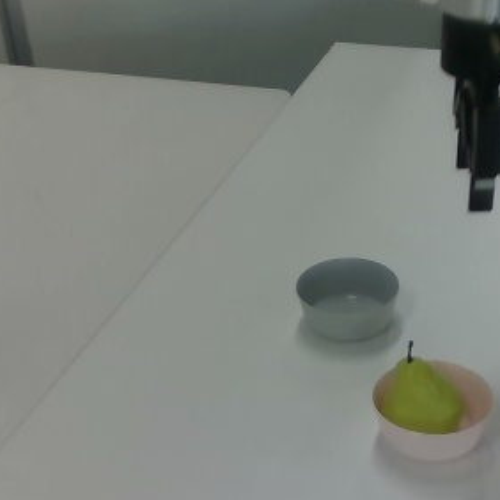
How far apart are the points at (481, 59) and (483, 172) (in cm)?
9.4
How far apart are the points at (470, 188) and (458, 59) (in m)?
0.11
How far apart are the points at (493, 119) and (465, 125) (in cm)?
4.5
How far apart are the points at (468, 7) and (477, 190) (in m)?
0.16
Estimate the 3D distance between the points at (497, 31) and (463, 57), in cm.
3.5
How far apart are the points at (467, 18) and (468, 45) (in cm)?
2.2
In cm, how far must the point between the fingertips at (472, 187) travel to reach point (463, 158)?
4.4
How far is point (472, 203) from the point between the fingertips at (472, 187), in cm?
5.1
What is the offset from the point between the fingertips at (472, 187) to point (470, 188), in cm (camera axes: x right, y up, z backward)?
-1.1, -0.9, 5.3
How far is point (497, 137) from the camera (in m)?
0.90
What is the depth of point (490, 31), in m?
0.92
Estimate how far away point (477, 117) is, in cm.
89.5
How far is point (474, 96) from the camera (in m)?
0.92
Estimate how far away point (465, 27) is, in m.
0.90
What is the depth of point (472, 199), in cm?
95.8
